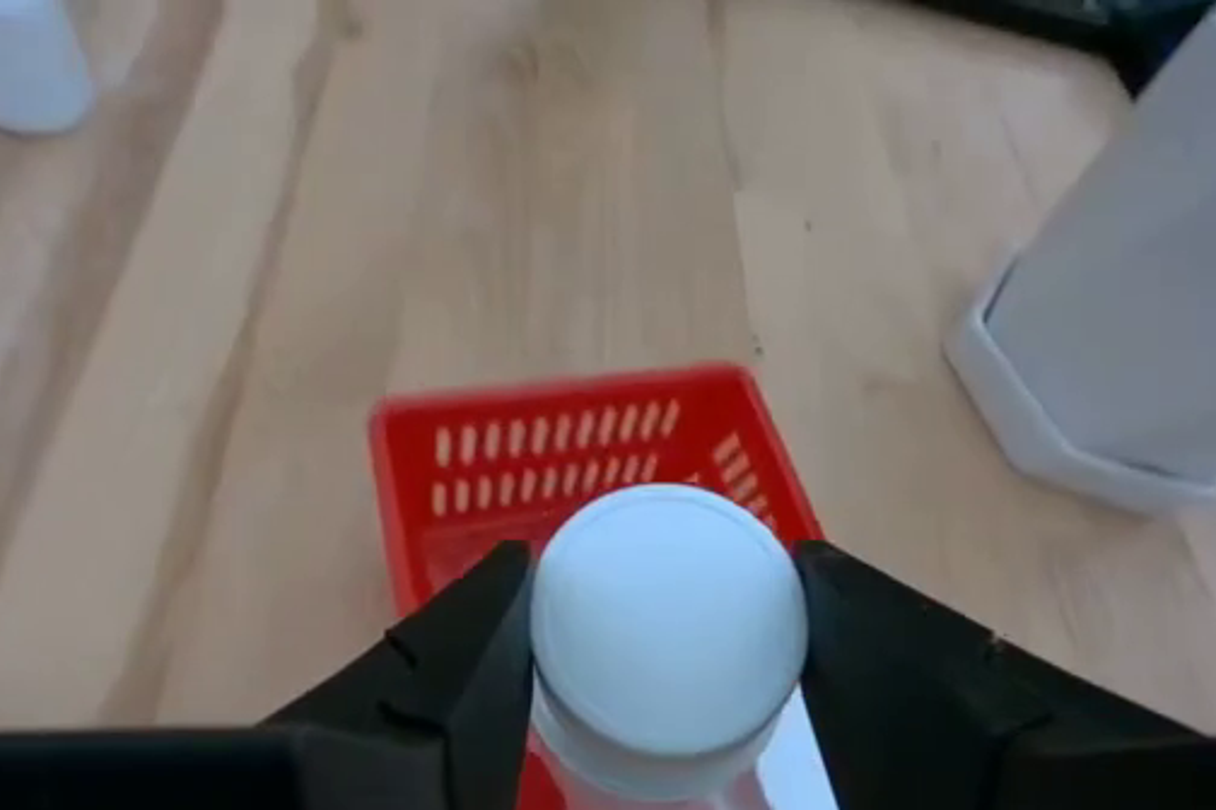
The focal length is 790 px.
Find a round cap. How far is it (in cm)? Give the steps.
Pixel: (667, 594)
Opposite edges: (668, 485), (668, 755)
Size in pixels = 755 − 485 = 270 px
Real size ≈ 3.3 cm
Distance = focal length × real size / size in pixels = 790 × 3.3 / 270 = 9.7 cm
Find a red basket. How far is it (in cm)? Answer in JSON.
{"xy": [495, 456], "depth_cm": 22.6}
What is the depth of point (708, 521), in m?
0.10
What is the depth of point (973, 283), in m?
0.38
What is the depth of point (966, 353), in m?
0.33
